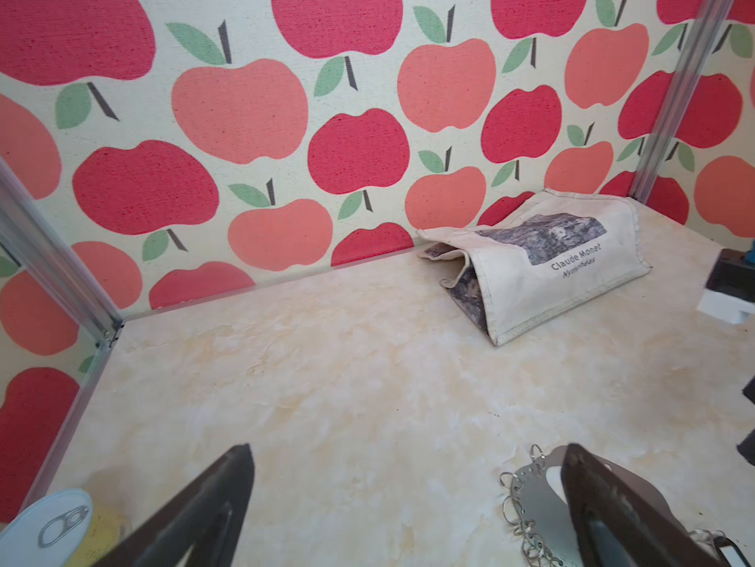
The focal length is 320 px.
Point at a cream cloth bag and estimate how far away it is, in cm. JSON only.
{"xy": [559, 253], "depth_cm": 51.0}
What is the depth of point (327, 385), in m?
0.441
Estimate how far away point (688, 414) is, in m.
0.386
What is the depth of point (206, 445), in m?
0.387
